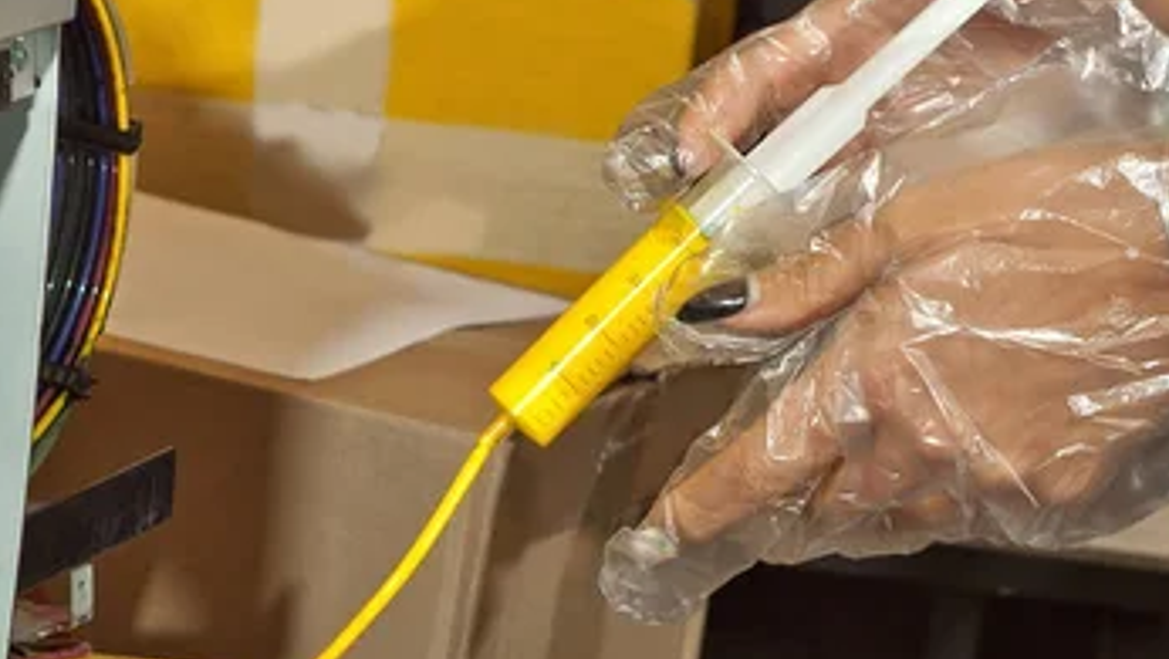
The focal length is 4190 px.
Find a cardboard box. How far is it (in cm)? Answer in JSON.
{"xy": [471, 633], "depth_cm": 126.2}
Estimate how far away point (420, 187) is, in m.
1.480
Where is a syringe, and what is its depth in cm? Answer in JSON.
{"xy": [670, 272], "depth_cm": 101.0}
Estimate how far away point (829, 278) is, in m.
1.022
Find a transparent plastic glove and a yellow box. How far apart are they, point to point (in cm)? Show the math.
Transparent plastic glove: at (869, 8), depth ≈ 110.0 cm
Yellow box: at (396, 59), depth ≈ 147.1 cm
Gap across the image ≈ 11.9 cm
Depth gap = 147.1 - 110.0 = 37.1 cm
Straight-line distance = √(gap across the image² + depth gap²) = √(11.9² + 37.1²) = 39.0 cm
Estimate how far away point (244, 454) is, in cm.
128.5
